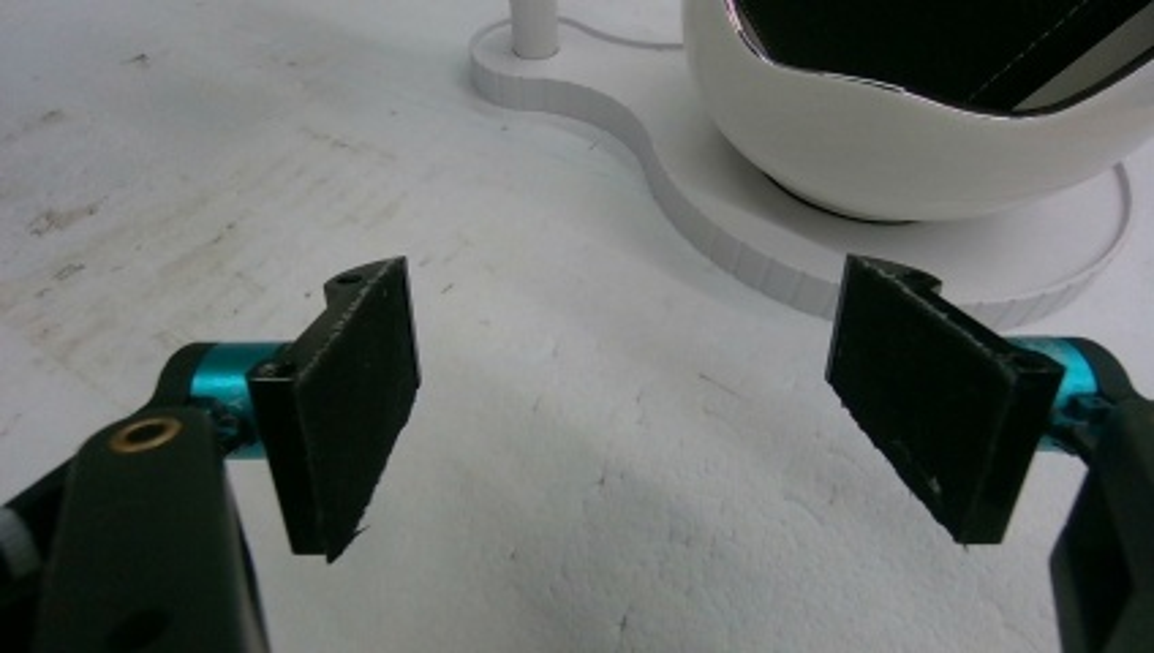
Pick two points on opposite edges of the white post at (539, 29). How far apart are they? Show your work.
True size ≈ 1.8 cm
Endpoints: (513, 29), (556, 29)
Size in pixels = 556 - 513 = 43 px
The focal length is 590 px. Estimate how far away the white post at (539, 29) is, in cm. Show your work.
Distance from the camera = focal length * true size / size in pixels = 590 * 1.8 / 43 = 24.7 cm
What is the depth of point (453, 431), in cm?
15.8
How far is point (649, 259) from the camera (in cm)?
19.7
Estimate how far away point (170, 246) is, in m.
0.202
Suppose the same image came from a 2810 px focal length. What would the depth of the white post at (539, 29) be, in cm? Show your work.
Distance from the camera = focal length * true size / size in pixels = 2810 * 1.8 / 43 = 117.6 cm
